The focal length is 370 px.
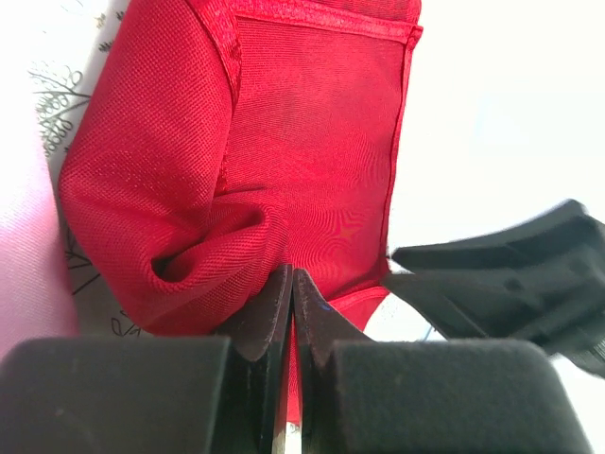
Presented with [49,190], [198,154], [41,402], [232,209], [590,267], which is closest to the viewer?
[41,402]

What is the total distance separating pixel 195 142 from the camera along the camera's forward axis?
9.1 cm

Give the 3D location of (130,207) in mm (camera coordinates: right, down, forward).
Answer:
(-38, -5, 86)

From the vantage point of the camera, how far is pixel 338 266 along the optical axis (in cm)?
21.3

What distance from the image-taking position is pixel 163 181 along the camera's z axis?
90mm

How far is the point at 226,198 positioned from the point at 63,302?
0.057m

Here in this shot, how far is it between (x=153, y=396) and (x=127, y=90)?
0.228ft

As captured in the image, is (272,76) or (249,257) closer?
(249,257)

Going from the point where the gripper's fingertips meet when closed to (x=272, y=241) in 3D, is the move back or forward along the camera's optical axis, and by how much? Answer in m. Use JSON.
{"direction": "back", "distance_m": 0.025}

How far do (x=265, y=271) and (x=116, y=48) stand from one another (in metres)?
0.073

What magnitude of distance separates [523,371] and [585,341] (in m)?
0.221

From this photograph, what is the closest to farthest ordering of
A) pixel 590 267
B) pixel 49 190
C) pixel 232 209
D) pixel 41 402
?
1. pixel 41 402
2. pixel 49 190
3. pixel 232 209
4. pixel 590 267

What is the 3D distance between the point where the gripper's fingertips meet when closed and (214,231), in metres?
0.048

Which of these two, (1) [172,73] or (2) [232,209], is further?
(2) [232,209]

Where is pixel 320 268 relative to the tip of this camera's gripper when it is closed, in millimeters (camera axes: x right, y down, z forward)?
(15, 2, 46)

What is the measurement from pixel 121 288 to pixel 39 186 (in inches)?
1.11

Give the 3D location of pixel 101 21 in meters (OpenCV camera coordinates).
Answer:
(-0.040, -0.043, 0.076)

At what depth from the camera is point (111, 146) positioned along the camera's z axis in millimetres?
79

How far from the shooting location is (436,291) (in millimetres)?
241

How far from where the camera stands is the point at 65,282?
3.14 inches

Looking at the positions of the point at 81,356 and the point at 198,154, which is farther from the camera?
the point at 198,154

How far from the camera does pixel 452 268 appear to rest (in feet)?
0.855

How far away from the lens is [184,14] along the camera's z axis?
8.2cm

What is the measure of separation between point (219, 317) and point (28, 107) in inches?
2.58

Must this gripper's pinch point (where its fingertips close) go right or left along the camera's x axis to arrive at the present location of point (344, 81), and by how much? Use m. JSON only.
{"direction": "right", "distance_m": 0.024}

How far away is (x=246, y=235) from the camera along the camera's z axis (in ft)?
0.352

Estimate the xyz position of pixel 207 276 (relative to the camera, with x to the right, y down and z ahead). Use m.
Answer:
(-0.022, 0.012, 0.094)
